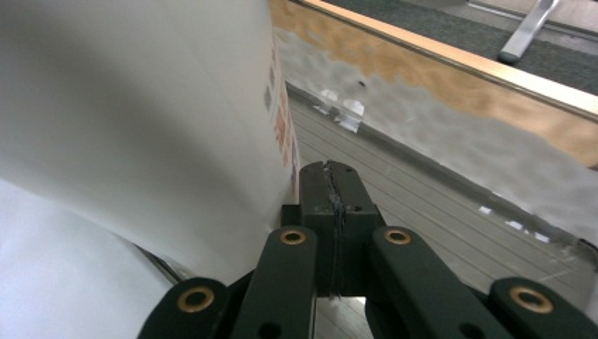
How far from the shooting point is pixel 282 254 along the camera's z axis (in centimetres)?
6.5

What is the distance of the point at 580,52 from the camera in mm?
1102

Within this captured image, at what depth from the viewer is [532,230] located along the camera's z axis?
6.90 inches

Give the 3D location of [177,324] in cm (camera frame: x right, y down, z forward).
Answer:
(-2.0, 2.6, 5.1)

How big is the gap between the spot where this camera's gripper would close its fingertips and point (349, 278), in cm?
3.9

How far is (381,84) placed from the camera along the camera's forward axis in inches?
7.39

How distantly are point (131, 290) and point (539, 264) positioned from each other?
23.1 centimetres

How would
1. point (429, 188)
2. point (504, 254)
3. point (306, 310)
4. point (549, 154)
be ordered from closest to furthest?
point (306, 310)
point (549, 154)
point (504, 254)
point (429, 188)

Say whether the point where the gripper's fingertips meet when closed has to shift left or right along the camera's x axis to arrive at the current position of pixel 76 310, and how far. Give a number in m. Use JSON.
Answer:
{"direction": "left", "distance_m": 0.137}

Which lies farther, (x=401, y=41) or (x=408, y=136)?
(x=408, y=136)

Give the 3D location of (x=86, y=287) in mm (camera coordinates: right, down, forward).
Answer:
(-127, 71, 182)

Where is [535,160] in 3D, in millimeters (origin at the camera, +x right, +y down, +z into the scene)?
(121, -4, 155)

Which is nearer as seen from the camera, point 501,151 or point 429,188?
point 501,151

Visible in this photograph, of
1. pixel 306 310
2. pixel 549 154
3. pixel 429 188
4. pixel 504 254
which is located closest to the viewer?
pixel 306 310

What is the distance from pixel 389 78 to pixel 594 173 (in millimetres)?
107

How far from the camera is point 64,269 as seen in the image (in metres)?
0.190

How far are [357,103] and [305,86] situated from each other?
5.0cm

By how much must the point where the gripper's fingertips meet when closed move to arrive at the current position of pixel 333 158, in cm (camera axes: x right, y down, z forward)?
(1.5, -1.4, 10.1)

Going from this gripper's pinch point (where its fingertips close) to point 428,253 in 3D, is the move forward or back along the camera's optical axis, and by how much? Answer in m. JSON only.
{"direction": "back", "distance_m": 0.048}

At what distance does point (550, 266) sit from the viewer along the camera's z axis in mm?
165

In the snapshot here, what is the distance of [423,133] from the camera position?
0.194m

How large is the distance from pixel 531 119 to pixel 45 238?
290 millimetres

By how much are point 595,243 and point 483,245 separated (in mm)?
56

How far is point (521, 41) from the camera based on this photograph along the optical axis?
111.7 cm

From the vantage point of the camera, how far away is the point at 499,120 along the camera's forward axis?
152 mm

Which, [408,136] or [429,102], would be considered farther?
[408,136]

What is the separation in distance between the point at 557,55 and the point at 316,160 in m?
1.350
